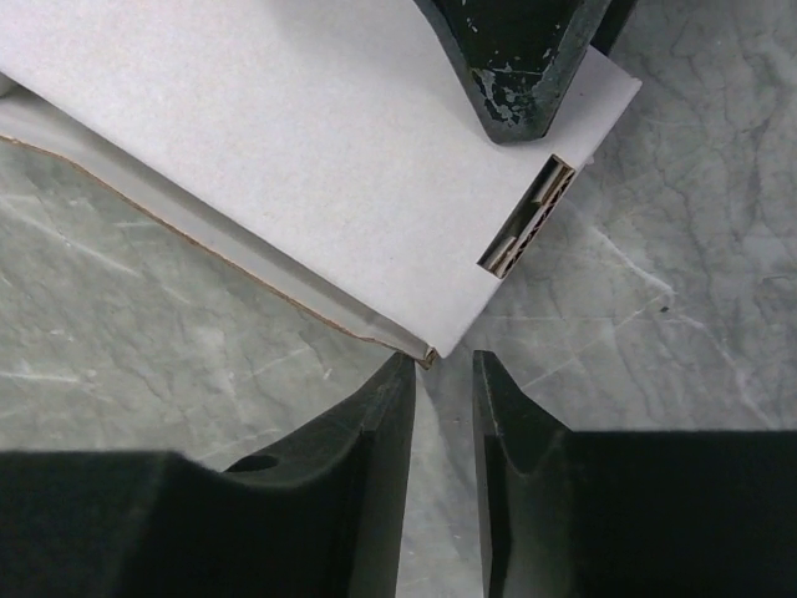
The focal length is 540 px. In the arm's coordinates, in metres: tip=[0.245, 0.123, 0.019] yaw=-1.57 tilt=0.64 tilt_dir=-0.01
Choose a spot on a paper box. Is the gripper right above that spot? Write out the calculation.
Paper box: pixel (270, 117)
Where the gripper would land: (445, 354)
Gap right in the image ~ -0.037 m
Gap up in the image ~ 0.064 m
Image right, in the arm's axes = (cos(yaw), sin(yaw)) = (cos(-1.57), sin(-1.57)) = (0.001, -1.000)
Image up, in the arm's axes = (-sin(yaw), cos(yaw)) = (1.000, 0.001)
Move = gap right * image right + gap up * image up = -0.037 * (0.001, -1.000) + 0.064 * (1.000, 0.001) = (0.064, 0.037) m
Target = tip + move = (0.245, 0.123) + (0.064, 0.037) = (0.309, 0.160) m
Distance to move = sqrt(0.064**2 + 0.037**2) = 0.074 m
Lined up (within 0.02 m)? 0.074 >= 0.02, so no
